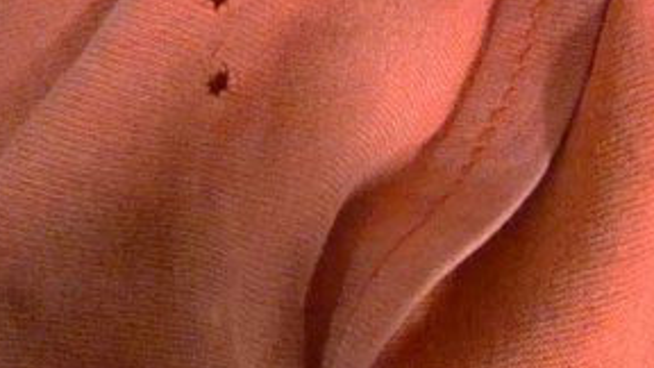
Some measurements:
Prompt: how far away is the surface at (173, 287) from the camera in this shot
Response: approx. 10.4 cm

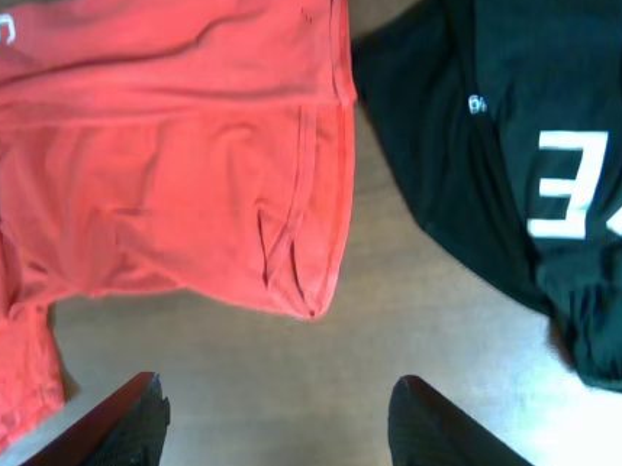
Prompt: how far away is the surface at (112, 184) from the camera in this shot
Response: approx. 45.9 cm

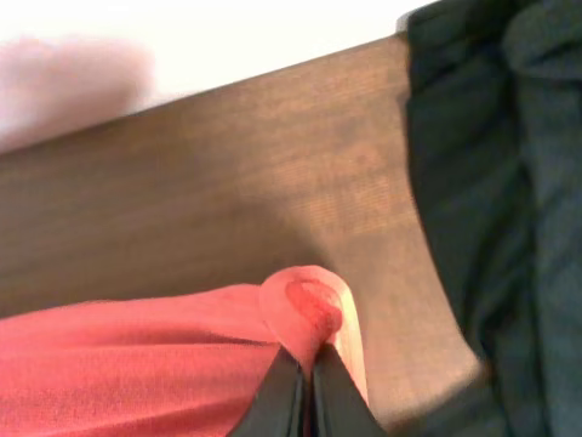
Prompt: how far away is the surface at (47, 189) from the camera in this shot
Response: approx. 35.1 cm

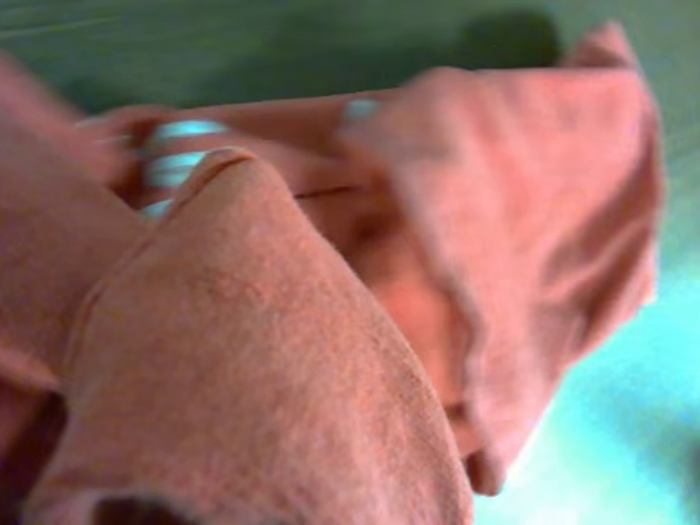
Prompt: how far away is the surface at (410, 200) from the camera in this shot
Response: approx. 15.2 cm

